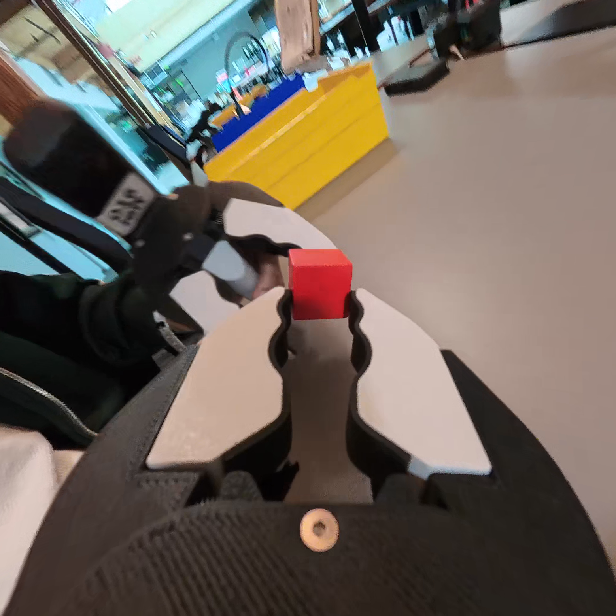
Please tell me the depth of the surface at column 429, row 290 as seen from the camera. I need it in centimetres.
24.8 centimetres

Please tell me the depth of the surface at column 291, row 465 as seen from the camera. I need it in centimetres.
21.1 centimetres

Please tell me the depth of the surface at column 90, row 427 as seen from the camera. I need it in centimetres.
27.8 centimetres

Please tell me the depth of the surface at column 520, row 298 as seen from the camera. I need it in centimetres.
20.1 centimetres

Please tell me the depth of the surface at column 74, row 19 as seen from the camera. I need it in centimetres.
459.2 centimetres

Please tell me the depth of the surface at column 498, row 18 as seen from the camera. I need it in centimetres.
52.0 centimetres

